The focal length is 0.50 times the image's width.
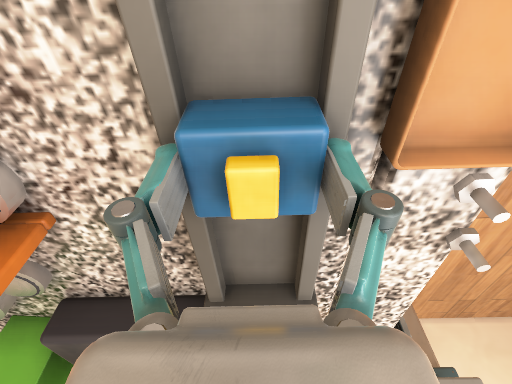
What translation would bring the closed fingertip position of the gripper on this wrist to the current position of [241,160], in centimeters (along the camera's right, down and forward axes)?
(-0.5, -0.3, -1.7)

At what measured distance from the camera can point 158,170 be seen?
11.7cm

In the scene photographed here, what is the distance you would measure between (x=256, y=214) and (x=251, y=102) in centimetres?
5.7

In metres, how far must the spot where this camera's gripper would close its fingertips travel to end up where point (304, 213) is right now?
0.039

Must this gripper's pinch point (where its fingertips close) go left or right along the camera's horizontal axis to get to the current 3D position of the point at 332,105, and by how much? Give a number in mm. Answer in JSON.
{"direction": "right", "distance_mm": 38}

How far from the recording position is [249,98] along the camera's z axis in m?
0.141

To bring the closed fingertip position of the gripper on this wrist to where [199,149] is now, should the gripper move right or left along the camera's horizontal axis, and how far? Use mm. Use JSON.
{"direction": "left", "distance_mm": 24}

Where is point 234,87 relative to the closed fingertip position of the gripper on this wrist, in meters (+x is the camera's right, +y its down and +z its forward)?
(-0.010, -0.044, 0.004)

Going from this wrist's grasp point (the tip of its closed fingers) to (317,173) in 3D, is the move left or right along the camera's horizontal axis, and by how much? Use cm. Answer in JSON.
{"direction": "right", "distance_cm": 3.1}

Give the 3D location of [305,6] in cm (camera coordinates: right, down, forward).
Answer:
(2.2, -8.1, 11.7)

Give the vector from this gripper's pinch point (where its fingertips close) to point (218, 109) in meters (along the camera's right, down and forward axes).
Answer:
(-0.017, -0.030, -0.004)

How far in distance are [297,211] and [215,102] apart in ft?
0.239

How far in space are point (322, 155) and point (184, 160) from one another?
6.4cm

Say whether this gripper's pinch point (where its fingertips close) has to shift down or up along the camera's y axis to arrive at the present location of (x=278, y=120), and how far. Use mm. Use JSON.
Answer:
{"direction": "up", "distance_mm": 22}

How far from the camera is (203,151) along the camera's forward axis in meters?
0.122

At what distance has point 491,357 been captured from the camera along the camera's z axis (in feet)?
7.189

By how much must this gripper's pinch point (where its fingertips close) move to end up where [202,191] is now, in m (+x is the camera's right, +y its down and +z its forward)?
(-0.026, 0.011, 0.002)

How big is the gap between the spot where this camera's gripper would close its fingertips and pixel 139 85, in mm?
81

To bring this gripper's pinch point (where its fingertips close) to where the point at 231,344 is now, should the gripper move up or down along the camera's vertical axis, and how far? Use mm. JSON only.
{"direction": "down", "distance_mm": 40}

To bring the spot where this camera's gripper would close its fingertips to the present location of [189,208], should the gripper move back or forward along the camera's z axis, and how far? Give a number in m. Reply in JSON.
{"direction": "forward", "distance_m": 0.038}
